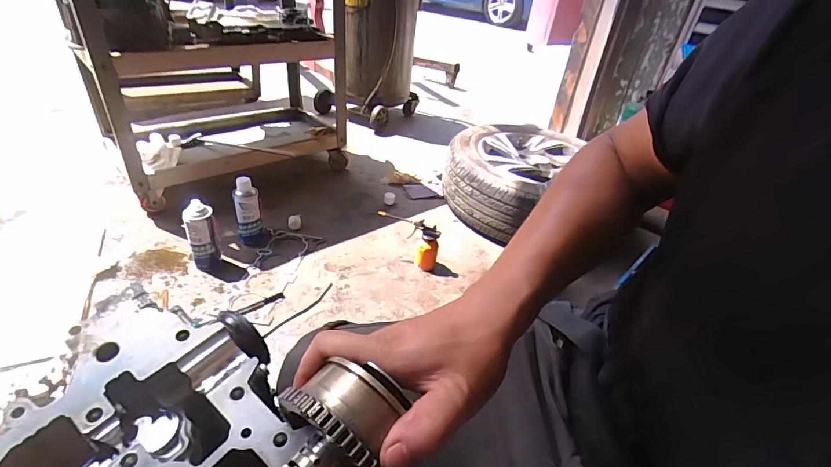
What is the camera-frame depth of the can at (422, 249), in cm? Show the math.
Opposite edges: (384, 210), (430, 272)
Physical size across the view ≈ 21.5 cm
Size in pixels = √((430 - 384)² + (272 - 210)²) = 77 px
Focal length ≈ 420 px
Depth = focal length · physical size / size in pixels = 420 · 21.5 / 77 = 117.3 cm
